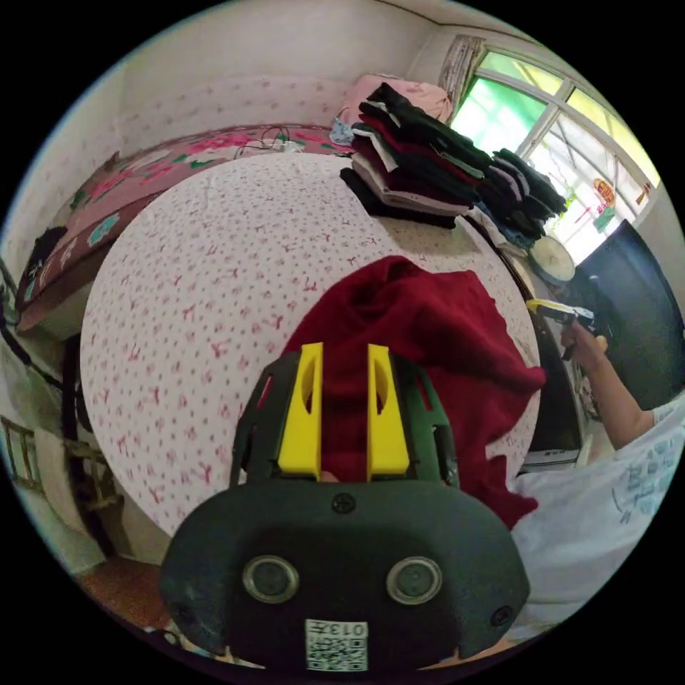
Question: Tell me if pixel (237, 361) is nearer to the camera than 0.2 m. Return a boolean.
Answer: False

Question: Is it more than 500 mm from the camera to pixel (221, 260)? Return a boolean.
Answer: False

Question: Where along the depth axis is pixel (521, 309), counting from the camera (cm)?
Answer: Roughly 54.5 cm

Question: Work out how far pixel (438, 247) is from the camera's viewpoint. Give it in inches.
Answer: Roughly 20.4 in

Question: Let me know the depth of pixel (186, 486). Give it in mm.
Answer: Roughly 176 mm

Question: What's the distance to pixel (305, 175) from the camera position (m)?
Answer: Roughly 0.532 m

